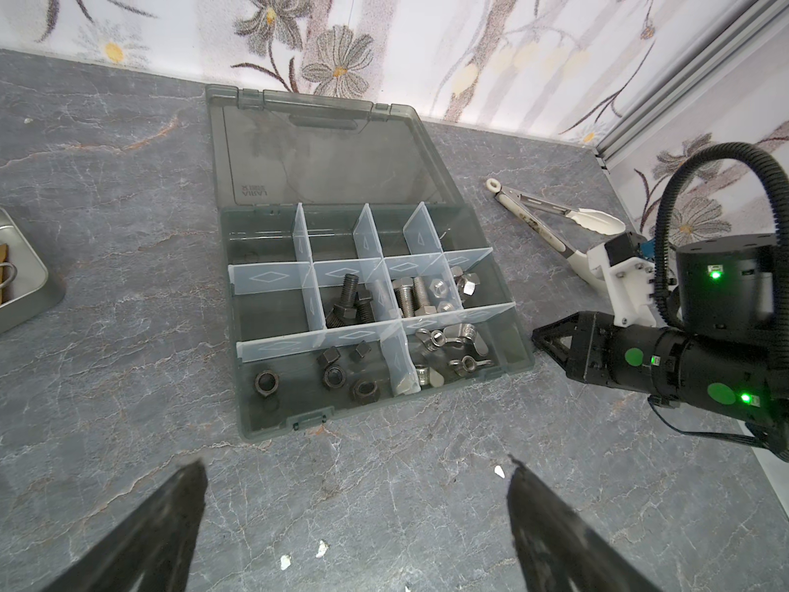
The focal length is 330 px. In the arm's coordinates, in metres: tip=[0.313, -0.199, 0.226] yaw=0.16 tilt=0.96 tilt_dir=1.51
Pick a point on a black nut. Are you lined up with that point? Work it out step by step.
Black nut: pixel (334, 377)
Where the gripper would land if lowered straight down: (273, 474)
Error right in the picture ~ 0.049 m
Error up in the picture ~ 0.078 m
Picture right, in the arm's axes = (cos(yaw), sin(yaw)) = (cos(0.16), sin(0.16)) = (0.987, 0.159)
Picture up, in the arm's axes = (-sin(yaw), cos(yaw)) = (-0.159, 0.987)
Move = error right * picture right + error up * picture up = 0.049 * (0.987, 0.159) + 0.078 * (-0.159, 0.987) = (0.036, 0.085) m
Target = tip + move = (0.313, -0.199) + (0.036, 0.085) = (0.349, -0.114) m
Length of the move = sqrt(0.036**2 + 0.085**2) = 0.092 m
Lined up (within 0.02 m)? 0.092 >= 0.02, so no
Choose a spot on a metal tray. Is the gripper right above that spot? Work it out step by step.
Metal tray: pixel (35, 290)
Where the gripper would land if lowered straight down: (273, 474)
Error right in the picture ~ -0.195 m
Error up in the picture ~ 0.120 m
Picture right, in the arm's axes = (cos(yaw), sin(yaw)) = (cos(0.16), sin(0.16)) = (0.987, 0.159)
Picture up, in the arm's axes = (-sin(yaw), cos(yaw)) = (-0.159, 0.987)
Move = error right * picture right + error up * picture up = -0.195 * (0.987, 0.159) + 0.120 * (-0.159, 0.987) = (-0.212, 0.087) m
Target = tip + move = (0.313, -0.199) + (-0.212, 0.087) = (0.101, -0.112) m
Length of the move = sqrt((-0.212)**2 + 0.087**2) = 0.229 m
Lined up (within 0.02 m)? 0.229 >= 0.02, so no
